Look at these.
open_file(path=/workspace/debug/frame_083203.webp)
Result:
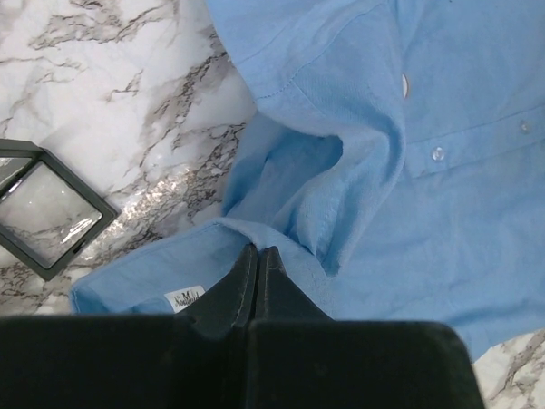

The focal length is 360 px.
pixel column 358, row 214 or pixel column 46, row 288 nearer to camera pixel column 358, row 214
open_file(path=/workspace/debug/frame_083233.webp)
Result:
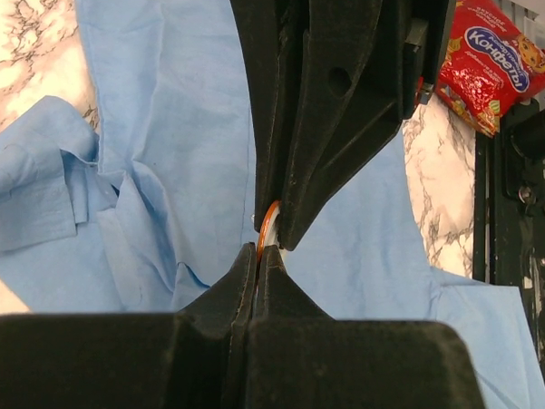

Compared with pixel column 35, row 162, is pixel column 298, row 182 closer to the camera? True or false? true
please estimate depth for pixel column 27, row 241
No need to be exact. 33 cm
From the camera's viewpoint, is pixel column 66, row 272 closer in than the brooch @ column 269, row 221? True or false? false
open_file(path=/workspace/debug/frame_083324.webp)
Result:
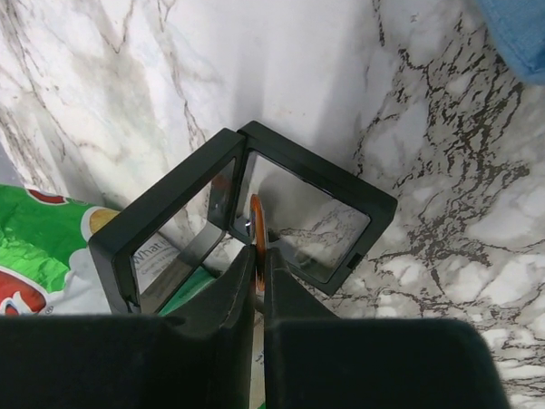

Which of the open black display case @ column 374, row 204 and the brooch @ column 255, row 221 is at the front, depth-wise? the open black display case
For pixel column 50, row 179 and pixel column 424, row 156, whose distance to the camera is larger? pixel column 50, row 179
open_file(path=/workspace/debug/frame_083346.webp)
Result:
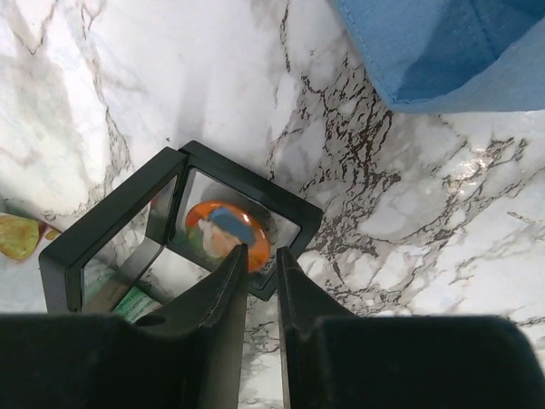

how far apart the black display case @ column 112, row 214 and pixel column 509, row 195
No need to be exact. 14 cm
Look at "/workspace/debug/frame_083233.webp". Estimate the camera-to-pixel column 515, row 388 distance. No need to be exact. 39 cm
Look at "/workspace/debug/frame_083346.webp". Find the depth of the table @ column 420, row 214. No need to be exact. 14 cm
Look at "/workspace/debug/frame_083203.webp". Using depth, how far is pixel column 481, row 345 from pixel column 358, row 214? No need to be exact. 25 cm
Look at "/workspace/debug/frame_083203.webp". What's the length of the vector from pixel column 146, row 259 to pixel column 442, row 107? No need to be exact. 26 cm
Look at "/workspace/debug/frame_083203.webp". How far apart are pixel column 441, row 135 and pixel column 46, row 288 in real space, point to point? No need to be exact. 34 cm
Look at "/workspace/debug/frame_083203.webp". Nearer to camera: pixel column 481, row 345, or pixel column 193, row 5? pixel column 193, row 5
